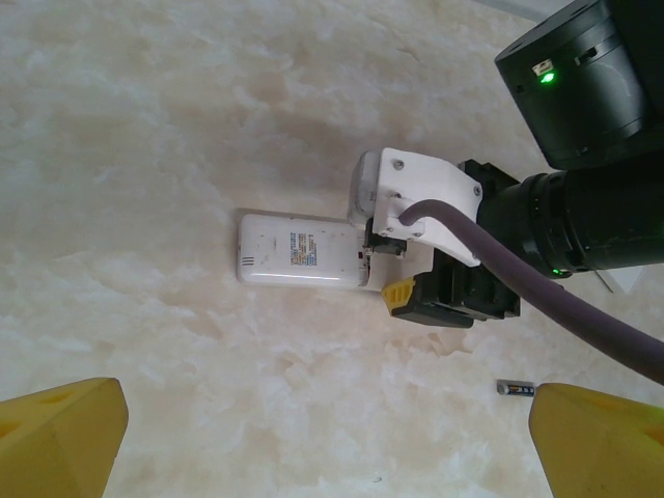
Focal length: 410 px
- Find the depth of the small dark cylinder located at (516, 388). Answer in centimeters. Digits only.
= 35.5
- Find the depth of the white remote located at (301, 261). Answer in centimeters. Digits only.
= 31.1
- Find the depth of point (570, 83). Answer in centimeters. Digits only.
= 16.2
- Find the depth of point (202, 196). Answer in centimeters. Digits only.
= 31.8
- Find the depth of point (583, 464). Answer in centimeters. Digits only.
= 7.7
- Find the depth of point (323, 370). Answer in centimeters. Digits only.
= 31.0
